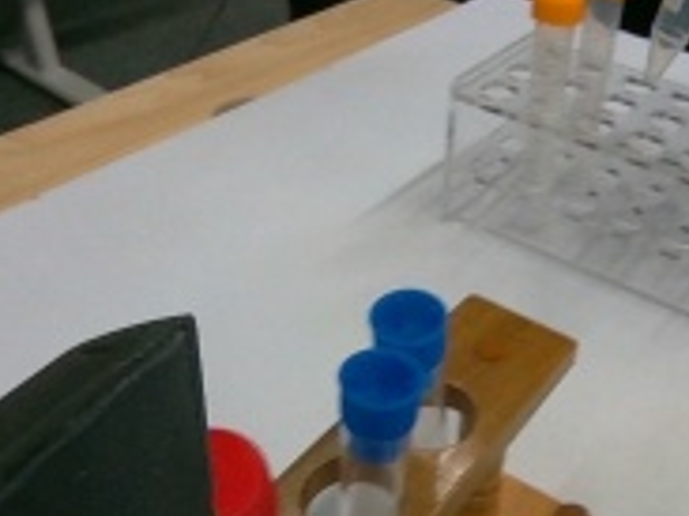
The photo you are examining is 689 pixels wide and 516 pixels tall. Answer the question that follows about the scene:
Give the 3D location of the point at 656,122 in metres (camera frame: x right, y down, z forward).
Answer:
(0.140, -0.062, 0.354)

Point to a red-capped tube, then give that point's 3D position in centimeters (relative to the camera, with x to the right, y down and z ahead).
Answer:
[235,499], at (-1.6, 3.6, 12.5)

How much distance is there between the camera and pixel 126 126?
1.733ft

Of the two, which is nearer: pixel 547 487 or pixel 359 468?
pixel 359 468

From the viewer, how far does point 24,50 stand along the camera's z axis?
6.376 feet

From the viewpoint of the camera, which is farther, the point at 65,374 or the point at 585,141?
the point at 585,141

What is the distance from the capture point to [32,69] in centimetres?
187.7

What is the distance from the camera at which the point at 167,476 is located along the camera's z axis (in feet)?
0.268

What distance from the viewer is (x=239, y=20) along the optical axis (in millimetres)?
2175

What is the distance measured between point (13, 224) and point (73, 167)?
83 mm

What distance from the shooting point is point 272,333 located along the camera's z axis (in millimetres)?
348

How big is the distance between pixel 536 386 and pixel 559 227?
0.184 m

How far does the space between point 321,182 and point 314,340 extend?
0.392ft

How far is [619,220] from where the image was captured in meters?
0.348

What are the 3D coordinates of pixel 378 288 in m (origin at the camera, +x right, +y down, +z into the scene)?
(0.016, 0.014, 0.370)

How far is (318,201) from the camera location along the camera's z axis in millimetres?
425

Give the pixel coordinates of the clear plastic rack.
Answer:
(664, 182)

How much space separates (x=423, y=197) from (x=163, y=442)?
35.5cm

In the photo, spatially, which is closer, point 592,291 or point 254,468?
point 254,468
